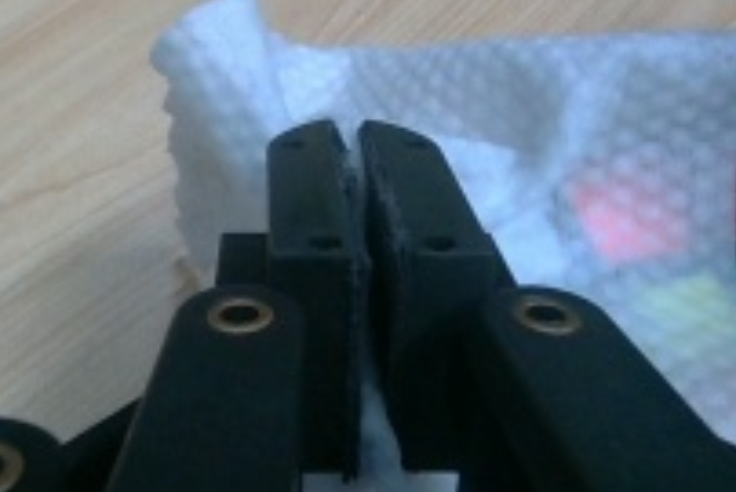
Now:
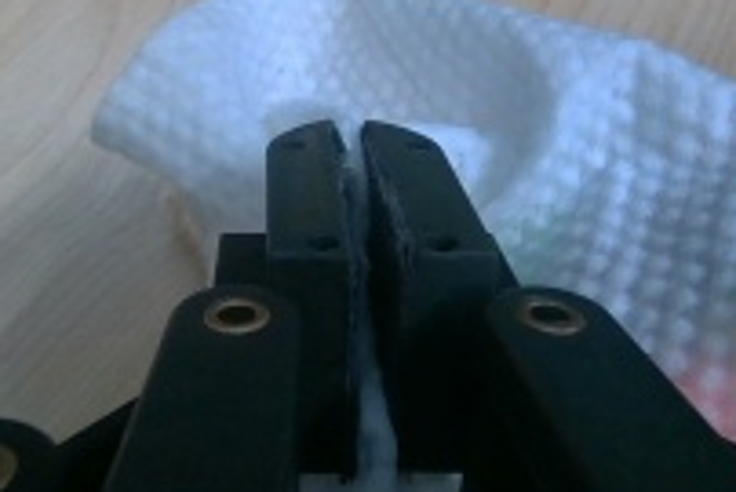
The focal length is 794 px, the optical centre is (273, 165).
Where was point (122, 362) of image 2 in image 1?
hidden
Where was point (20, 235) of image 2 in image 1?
[143, 208]
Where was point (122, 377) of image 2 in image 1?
hidden
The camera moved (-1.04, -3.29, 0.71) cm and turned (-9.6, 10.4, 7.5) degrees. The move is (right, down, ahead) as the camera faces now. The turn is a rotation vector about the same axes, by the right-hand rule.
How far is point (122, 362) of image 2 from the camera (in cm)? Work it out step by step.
Same point in image 1: hidden, so can't triangulate
Depth: about 18.1 cm
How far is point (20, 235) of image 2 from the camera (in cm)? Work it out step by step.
Same point in image 1: (143, 208)
Lens distortion: small
Without the rotation = (143, 208) rotated by (9.6, -10.4, -7.5) degrees = (-14, 101)
Shift in y = 101 - 235 = -134 px
Pixels from centre = 101 - 165 = -64 px
Depth = (focal length * move down - pixels from centre * move ahead) / shift = (794 * (-3.29) - (-64) * 0.71) / (-134) = (-2612.26 - (-45.44)) / (-134) = -2566.82 / (-134) = 19.2 cm
